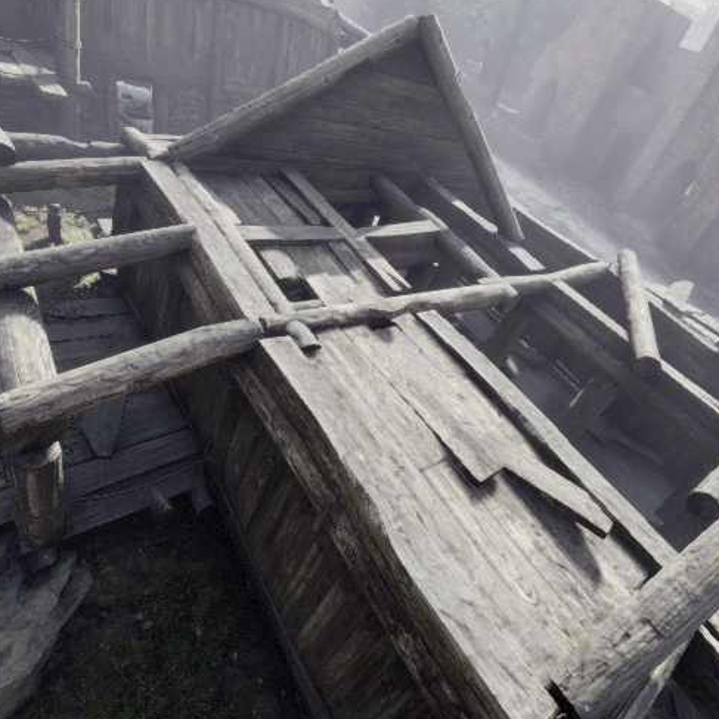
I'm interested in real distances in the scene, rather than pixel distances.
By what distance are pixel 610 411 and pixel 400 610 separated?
9484mm

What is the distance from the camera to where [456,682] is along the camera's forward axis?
3747mm

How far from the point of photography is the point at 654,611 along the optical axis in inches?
140

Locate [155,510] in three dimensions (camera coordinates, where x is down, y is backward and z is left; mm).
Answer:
(2113, -7055, 2832)

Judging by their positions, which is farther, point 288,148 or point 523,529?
point 288,148

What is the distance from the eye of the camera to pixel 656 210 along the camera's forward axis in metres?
28.5

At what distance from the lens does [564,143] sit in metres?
32.2

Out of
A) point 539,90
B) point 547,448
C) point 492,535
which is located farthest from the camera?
point 539,90

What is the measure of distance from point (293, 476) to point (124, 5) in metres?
14.4

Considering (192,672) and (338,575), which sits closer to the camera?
(338,575)

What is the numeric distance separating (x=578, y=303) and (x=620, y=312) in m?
2.47

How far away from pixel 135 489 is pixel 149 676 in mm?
2170

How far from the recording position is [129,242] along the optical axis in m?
6.56

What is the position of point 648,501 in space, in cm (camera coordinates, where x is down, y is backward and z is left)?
(307, -977, -629)

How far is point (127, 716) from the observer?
524 centimetres

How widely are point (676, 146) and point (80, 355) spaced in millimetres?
32258

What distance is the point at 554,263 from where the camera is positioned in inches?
460

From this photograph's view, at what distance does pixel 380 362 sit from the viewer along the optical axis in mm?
5981

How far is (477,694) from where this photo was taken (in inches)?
141

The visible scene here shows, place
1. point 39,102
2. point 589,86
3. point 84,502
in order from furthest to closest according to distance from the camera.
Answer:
point 589,86, point 39,102, point 84,502

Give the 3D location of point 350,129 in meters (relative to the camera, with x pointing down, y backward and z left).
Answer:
(-4.82, -9.78, 0.15)

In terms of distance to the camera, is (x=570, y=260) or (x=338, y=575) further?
(x=570, y=260)

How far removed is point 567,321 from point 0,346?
8.92m
